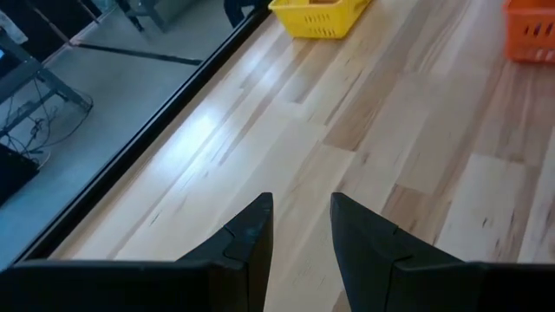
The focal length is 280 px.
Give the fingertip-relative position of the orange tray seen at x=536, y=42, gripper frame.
20.7 centimeters to the right, 6.8 centimeters up, 16.0 centimeters forward
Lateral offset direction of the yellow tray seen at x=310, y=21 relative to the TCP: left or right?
right
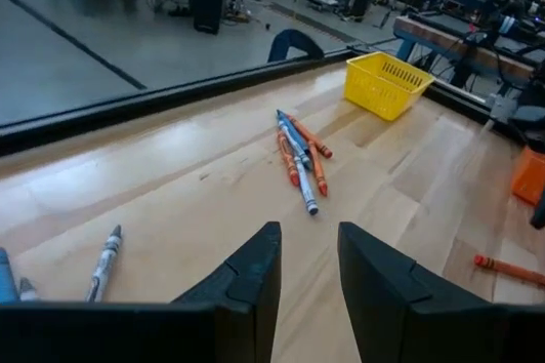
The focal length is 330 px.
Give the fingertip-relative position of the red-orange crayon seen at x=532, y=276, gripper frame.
22.0 centimeters to the right, 13.1 centimeters down, 16.0 centimeters forward
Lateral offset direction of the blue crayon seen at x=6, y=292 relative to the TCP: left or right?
left
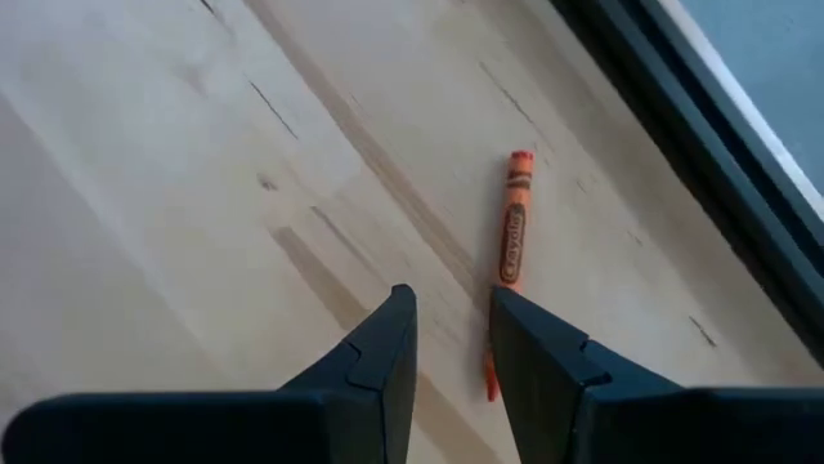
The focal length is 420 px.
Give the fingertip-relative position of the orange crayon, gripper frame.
2.6 centimeters to the right, 2.2 centimeters up, 5.6 centimeters forward
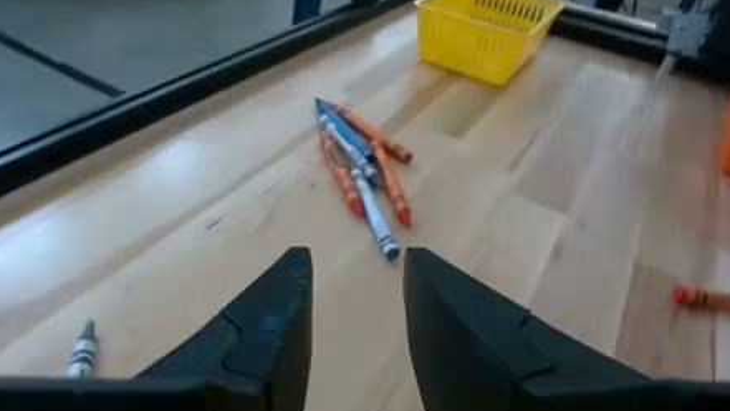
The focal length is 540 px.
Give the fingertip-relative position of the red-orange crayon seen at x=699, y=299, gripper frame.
19.9 centimeters to the right, 10.4 centimeters down, 15.5 centimeters forward
